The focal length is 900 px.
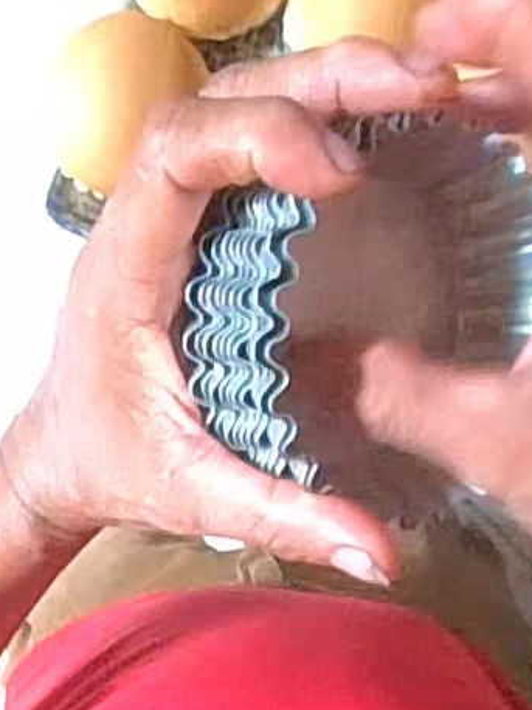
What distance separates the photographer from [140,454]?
0.24 meters

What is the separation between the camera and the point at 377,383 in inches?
8.95

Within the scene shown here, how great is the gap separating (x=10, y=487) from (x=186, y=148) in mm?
122

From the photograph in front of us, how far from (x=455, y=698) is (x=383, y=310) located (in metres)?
0.15

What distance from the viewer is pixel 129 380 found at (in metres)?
0.24

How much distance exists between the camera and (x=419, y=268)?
0.27 meters

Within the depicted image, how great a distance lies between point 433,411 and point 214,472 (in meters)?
0.06

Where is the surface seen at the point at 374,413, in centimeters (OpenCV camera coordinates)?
(2.6, 1.5, 22.7)

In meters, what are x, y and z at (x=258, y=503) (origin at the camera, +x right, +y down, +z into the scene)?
(-0.002, 0.037, 0.224)

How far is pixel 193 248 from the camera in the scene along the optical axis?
23.5 centimetres

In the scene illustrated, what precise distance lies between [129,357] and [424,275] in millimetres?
91

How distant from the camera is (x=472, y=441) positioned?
0.22 m

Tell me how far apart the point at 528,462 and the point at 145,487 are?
0.10 m

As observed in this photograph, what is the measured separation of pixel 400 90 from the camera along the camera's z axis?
22.3cm

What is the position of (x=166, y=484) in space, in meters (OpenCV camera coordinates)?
(-0.026, 0.034, 0.233)

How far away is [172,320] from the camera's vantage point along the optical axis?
9.38 inches

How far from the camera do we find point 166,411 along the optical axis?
0.783 ft

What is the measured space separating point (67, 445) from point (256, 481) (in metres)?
0.06
